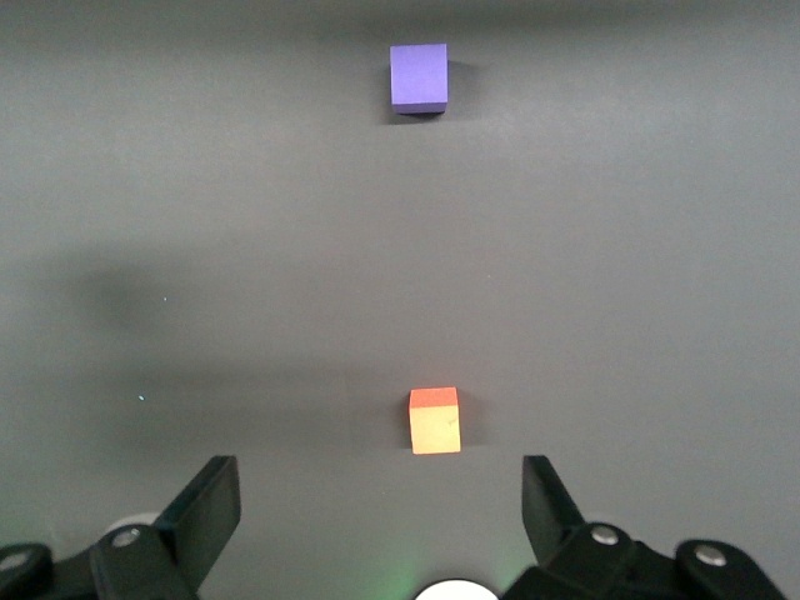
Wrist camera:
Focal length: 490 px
If the image were displayed upside down on a monitor, which of the orange block seen at (431, 406) or the purple block seen at (418, 65) would a viewer see further up the screen?
A. the orange block B. the purple block
Answer: A.
If you convert top-origin pixel y to y-up coordinates using y' = height - y, which has the larger y', the orange block seen at (431, 406) or the purple block seen at (418, 65)?
A. the purple block B. the orange block
Answer: A.
